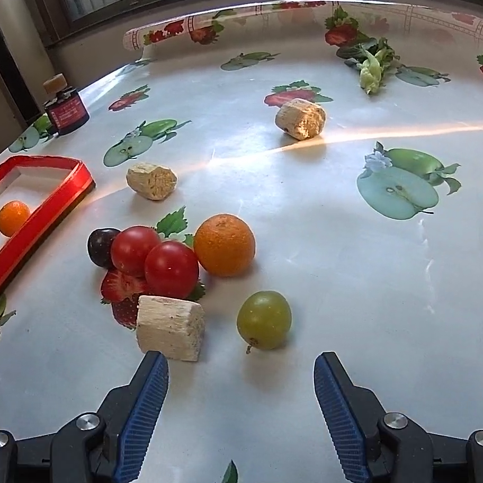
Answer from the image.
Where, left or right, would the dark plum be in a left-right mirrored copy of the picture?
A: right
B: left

A

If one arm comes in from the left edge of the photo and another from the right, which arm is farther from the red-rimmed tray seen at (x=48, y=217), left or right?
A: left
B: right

B

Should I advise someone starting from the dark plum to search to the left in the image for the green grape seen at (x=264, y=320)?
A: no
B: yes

A

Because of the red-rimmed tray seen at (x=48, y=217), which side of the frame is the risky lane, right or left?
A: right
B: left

B

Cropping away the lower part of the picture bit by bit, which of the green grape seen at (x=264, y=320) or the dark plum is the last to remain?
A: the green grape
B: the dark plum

B

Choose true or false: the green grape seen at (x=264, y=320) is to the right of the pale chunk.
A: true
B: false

A

